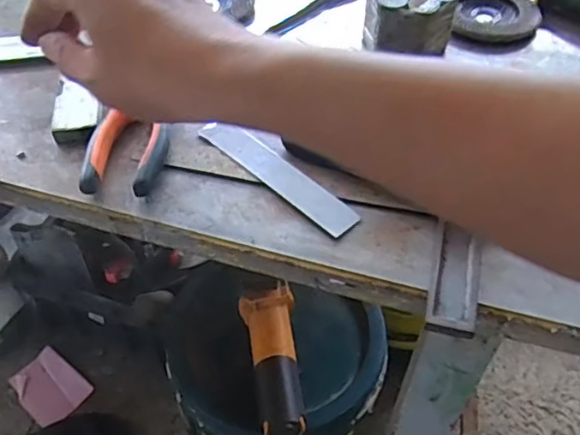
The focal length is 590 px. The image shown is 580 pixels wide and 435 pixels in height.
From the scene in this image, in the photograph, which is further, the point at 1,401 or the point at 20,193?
the point at 1,401

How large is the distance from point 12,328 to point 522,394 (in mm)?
1012

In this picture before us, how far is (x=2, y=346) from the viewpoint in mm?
1167

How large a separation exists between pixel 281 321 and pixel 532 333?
473 mm

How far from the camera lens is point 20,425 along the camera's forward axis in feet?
3.491

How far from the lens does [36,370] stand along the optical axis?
3.730 feet

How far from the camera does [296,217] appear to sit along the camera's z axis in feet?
1.295

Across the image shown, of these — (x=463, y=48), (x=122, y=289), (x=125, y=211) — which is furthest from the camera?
(x=122, y=289)

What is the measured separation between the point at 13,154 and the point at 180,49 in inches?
8.82

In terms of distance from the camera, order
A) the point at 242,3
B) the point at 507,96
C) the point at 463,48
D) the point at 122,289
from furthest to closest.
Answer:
the point at 122,289
the point at 242,3
the point at 463,48
the point at 507,96

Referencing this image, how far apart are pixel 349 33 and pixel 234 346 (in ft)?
1.628

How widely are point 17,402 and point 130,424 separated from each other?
0.740 feet

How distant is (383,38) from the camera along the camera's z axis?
49.7cm

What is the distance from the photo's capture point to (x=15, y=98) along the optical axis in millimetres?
479

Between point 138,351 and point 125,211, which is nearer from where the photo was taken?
point 125,211

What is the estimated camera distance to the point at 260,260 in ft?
1.245

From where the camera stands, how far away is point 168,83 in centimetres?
28.0

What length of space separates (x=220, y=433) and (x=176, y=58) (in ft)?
2.011

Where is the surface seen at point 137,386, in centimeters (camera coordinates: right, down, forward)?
(-29.1, 32.3, 111.3)

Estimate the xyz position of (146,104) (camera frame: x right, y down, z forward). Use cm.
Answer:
(-7.1, -5.6, 29.0)

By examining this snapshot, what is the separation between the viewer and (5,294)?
3.547ft

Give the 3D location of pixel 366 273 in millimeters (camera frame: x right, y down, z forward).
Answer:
(47, 35, 364)
